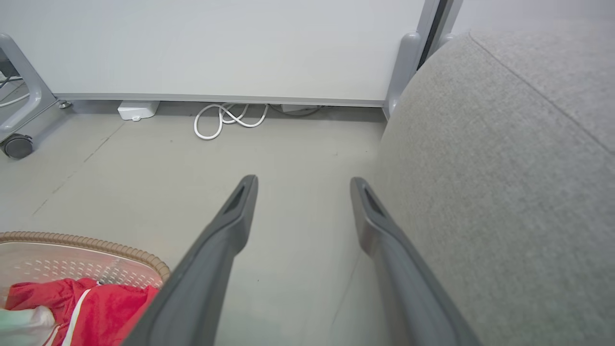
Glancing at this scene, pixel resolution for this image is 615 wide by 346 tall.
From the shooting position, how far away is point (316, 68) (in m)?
0.553

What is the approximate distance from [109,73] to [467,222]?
79.9cm

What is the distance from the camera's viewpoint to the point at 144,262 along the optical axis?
0.247 m

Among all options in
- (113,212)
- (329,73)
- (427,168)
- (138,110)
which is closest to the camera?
(427,168)

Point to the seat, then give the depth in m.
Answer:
(504, 168), 0.126 m

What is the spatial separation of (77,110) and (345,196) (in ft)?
2.823

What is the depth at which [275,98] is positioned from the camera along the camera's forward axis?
618mm

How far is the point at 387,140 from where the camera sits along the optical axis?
1.029ft

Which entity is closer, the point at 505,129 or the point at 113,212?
the point at 505,129

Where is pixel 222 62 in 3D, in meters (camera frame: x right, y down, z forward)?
(-0.195, -0.261, 0.554)

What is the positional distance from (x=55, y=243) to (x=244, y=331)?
26.3 centimetres

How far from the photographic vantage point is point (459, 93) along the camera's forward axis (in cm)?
18.0

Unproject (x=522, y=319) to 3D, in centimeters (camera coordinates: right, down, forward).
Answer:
(9.6, 6.5, 9.7)

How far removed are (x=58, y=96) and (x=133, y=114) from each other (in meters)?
0.217

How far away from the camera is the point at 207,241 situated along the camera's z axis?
0.072 m

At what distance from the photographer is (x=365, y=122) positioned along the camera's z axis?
67.1cm

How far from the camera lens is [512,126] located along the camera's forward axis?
5.19 inches

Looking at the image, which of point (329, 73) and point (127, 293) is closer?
point (127, 293)
